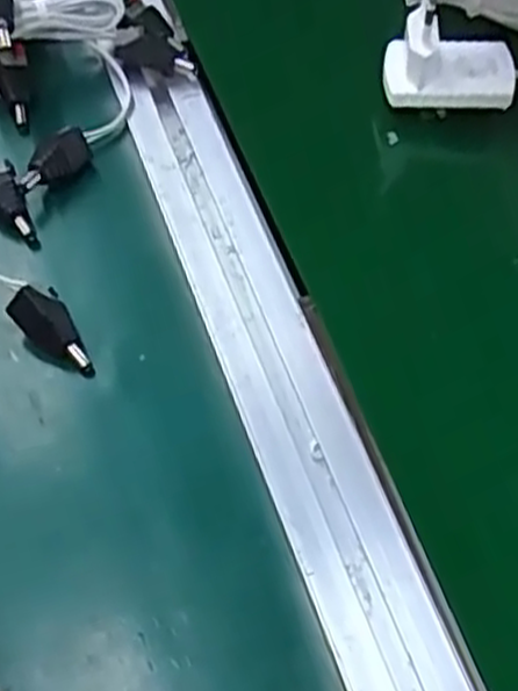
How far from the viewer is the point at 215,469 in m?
0.318

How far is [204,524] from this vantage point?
1.012 ft

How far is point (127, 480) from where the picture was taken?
1.041 ft

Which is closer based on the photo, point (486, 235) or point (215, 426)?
point (215, 426)

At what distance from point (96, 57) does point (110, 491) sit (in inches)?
9.05

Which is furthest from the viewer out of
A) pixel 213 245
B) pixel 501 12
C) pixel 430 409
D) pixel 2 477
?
pixel 430 409

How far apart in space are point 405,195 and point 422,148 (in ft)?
0.193

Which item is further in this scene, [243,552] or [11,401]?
[11,401]

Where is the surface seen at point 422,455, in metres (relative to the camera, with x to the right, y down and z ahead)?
(0.114, 0.078, 0.590)

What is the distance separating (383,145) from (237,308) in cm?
13.5

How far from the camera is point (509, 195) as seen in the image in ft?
1.593

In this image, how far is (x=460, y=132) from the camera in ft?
1.407

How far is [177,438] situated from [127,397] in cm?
2.9

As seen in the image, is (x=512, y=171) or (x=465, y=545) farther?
(x=465, y=545)

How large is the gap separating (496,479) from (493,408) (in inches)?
1.93

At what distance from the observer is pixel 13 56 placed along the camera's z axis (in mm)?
408

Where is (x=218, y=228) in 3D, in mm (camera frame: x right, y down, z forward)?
(-18, -52, 385)

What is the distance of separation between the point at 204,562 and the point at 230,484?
0.031 meters

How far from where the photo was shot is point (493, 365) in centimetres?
54.9

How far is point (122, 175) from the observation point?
40.3cm

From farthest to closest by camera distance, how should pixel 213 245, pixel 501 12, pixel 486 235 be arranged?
pixel 486 235 → pixel 501 12 → pixel 213 245

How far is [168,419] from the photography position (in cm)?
33.1

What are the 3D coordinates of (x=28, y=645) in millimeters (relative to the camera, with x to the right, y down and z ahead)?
(-79, 102, 283)
